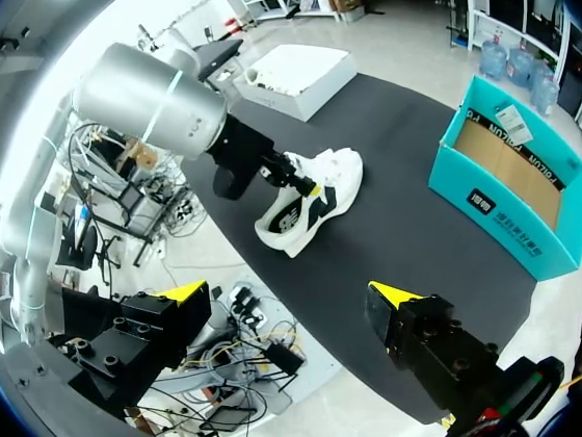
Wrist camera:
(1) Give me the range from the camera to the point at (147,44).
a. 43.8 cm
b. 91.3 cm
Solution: b.
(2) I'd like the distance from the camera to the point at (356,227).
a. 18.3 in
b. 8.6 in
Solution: a.
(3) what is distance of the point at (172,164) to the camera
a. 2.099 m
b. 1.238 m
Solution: a.
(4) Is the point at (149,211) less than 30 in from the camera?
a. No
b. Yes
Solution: a.
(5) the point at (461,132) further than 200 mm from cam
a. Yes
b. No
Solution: a.
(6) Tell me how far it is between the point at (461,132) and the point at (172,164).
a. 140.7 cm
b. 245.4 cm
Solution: b.
